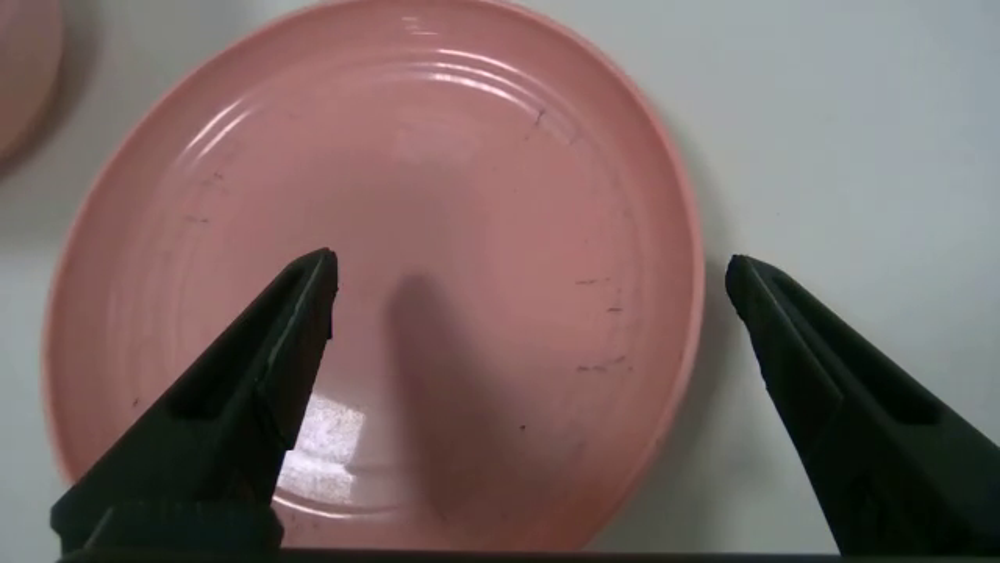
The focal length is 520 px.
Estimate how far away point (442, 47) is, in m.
0.173
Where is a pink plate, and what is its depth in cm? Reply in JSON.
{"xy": [469, 157], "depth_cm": 16.7}
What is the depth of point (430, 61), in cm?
17.6
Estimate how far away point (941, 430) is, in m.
0.071
